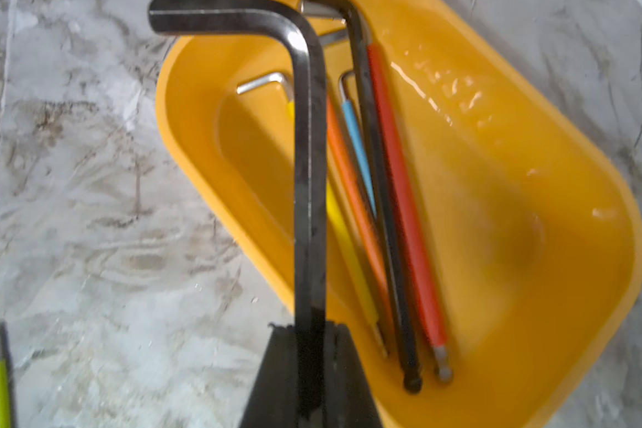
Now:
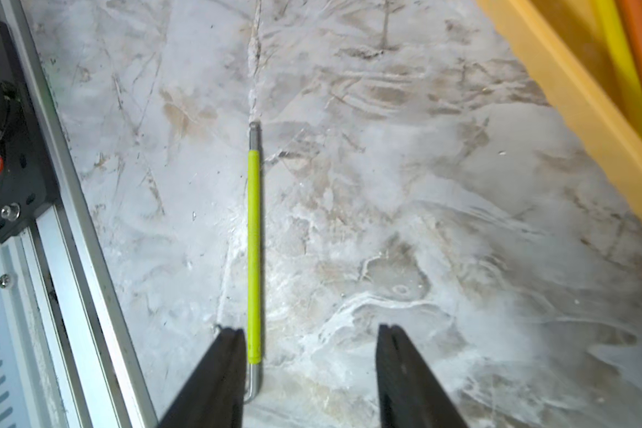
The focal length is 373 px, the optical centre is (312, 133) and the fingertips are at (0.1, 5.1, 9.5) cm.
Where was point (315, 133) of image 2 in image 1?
[73, 320]
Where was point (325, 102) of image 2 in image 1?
[81, 282]
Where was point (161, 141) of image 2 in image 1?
out of view
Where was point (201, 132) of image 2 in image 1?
out of view
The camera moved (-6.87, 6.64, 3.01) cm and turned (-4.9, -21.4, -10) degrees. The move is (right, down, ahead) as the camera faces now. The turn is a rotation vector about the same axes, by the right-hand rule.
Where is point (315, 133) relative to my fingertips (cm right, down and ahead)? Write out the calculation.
Match in image 1: (73, 320)
Lens distortion: small, but non-square pixels can throw off triangulation
Estimated depth ≈ 24.6 cm
Right of the camera = (x − centre x) × depth ÷ focal length = (315 − 312) × 24.6 ÷ 373 = 0.2 cm
Down from the camera = (y − centre y) × depth ÷ focal length = (133 − 133) × 24.6 ÷ 373 = 0.0 cm
From the fingertips = (right, down, depth) − fingertips = (0.2, 0.0, 24.6) − (0.1, 5.1, 9.5) = (0.1, -5.1, 15.1) cm
Is that point where the fingertips would close? no
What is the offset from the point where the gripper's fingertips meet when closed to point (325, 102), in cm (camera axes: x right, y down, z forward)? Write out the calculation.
Match in image 1: (81, 282)
Lens distortion: small, but non-square pixels can throw off triangulation
Estimated depth ≈ 24.8 cm
Right of the camera ≈ 0.9 cm
Down from the camera ≈ -1.9 cm
From the fingertips = (right, down, depth) − fingertips = (0.9, -1.9, 24.8) − (0.1, 5.1, 9.5) = (0.8, -7.0, 15.3) cm
Is that point where the fingertips would close? no
